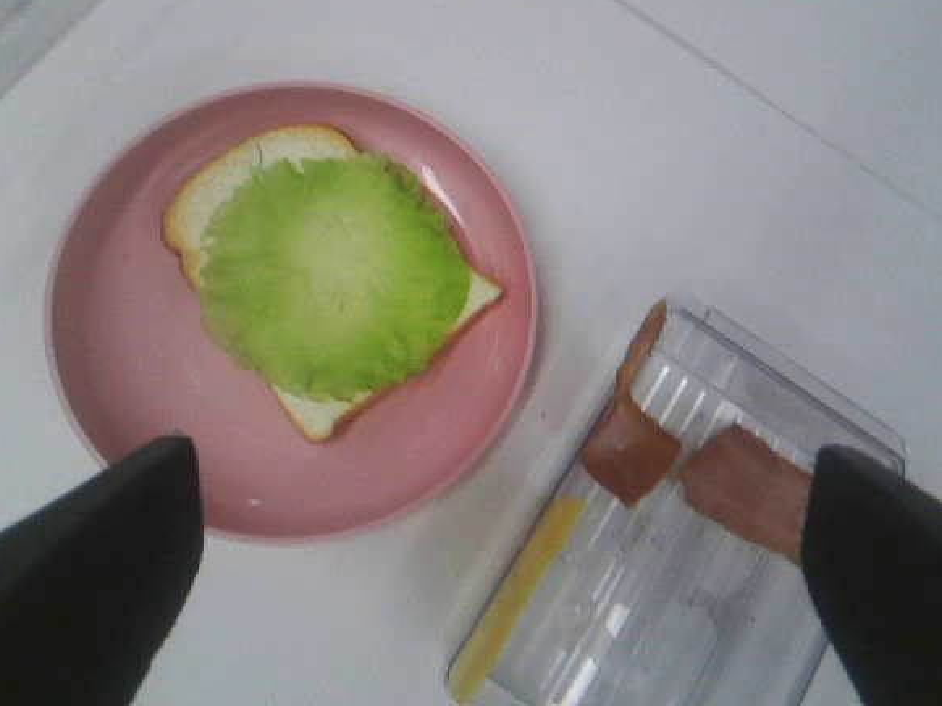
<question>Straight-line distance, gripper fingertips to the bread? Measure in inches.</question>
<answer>roughly 11.3in</answer>
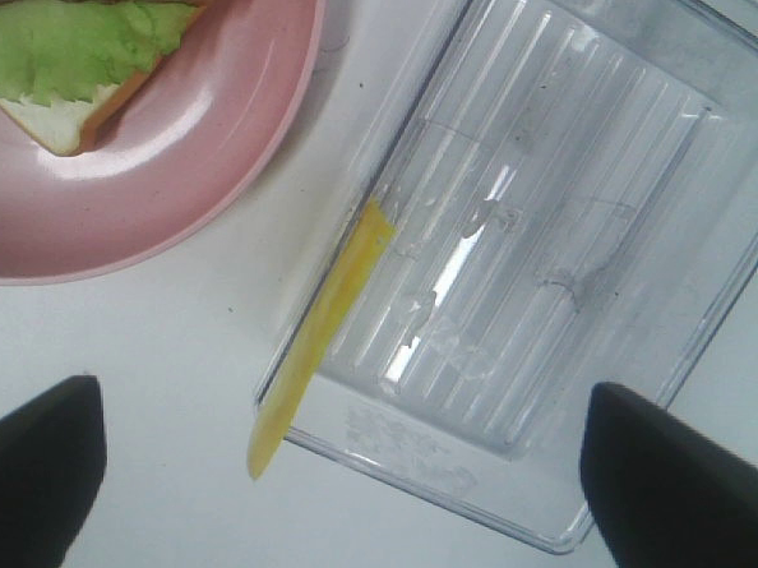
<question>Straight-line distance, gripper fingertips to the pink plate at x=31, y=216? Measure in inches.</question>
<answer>roughly 6.7in</answer>
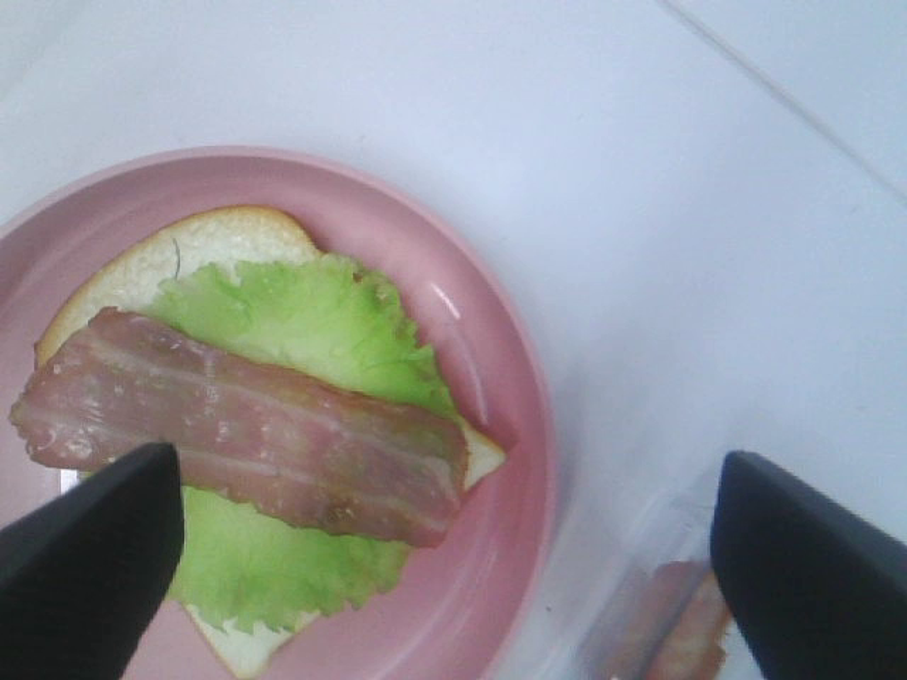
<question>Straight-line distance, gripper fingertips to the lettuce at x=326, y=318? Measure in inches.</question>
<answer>roughly 4.8in</answer>
